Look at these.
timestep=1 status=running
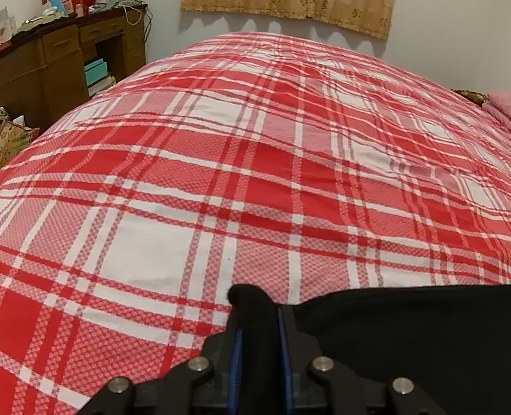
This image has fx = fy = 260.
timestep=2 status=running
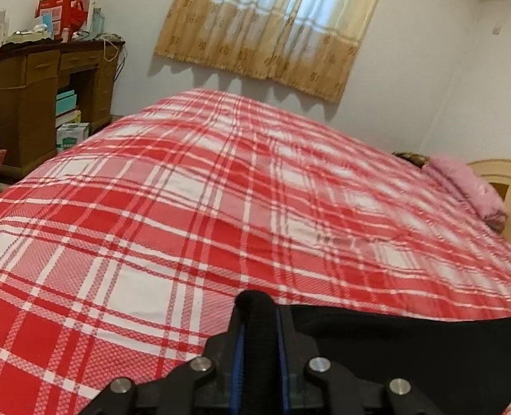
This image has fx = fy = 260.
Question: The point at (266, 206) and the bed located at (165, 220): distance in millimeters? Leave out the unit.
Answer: 148

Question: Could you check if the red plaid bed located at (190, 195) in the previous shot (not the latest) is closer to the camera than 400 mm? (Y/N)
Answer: Y

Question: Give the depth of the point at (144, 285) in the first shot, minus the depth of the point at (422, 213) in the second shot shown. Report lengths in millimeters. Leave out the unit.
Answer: -534

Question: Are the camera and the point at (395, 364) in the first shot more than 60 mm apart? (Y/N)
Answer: Y

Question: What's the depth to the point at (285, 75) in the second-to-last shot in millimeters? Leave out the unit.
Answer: 372

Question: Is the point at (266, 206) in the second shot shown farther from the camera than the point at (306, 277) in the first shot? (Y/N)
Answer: Y

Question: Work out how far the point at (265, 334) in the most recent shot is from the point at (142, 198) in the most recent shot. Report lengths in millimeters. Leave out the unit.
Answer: 209

